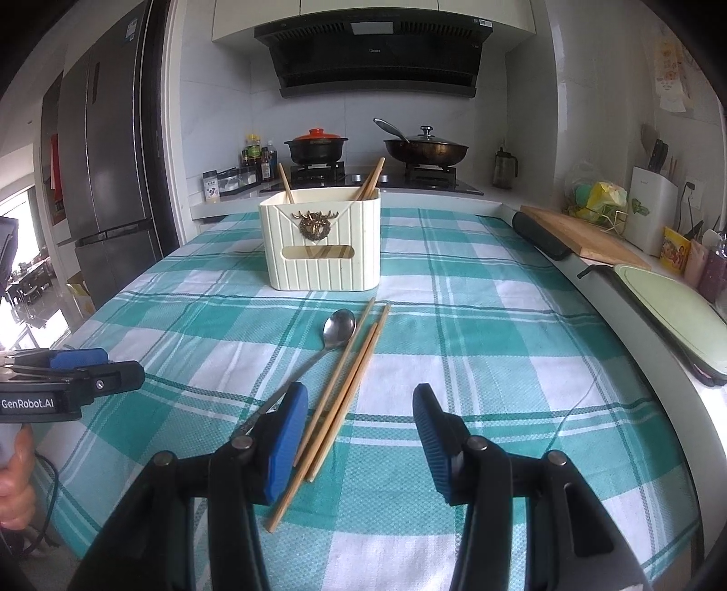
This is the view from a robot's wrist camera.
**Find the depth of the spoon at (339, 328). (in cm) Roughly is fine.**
29 centimetres

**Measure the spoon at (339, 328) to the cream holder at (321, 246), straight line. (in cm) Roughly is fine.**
12 centimetres

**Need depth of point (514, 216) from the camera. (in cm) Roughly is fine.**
60 centimetres

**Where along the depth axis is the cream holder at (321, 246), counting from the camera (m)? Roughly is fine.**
0.35 metres

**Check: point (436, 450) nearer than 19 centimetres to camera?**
yes

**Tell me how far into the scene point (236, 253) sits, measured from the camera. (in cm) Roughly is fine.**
53 centimetres

